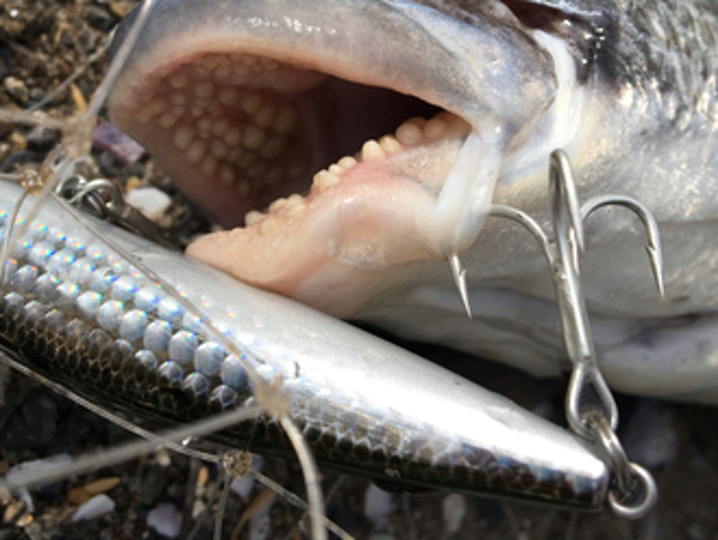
> How long is the metal hook ring at x=627, y=473 in actual size? Answer in metres. Number only.
0.014
> How far back from the lens is the metal hook ring at x=627, y=473? Answer in metres. Number only.
0.161
